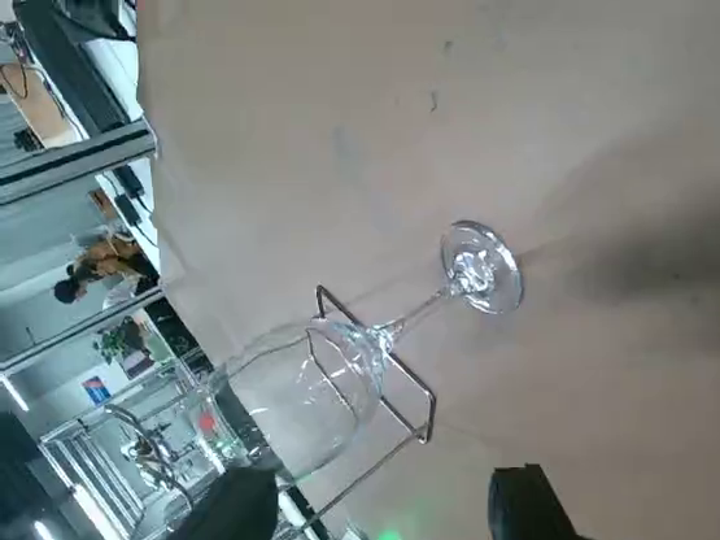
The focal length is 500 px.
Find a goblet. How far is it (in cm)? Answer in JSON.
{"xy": [306, 379], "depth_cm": 24.9}
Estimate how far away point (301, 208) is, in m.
0.51
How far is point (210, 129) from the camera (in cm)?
58.6
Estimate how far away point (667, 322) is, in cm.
24.5
